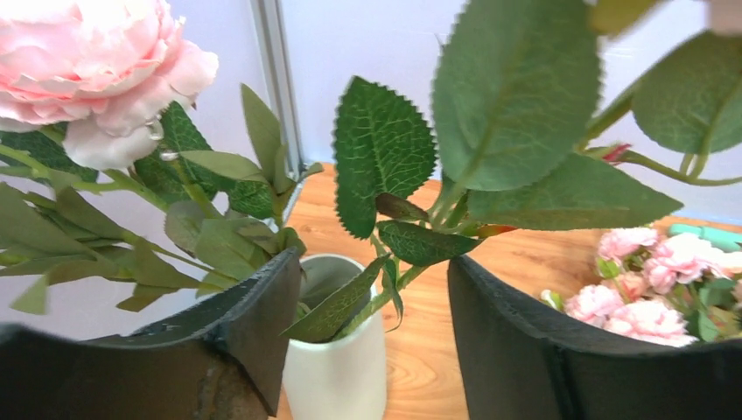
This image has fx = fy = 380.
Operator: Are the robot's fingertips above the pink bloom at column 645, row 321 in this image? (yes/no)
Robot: yes
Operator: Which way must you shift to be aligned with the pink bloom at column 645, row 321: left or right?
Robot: right
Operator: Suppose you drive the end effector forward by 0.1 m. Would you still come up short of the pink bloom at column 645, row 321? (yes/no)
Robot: no
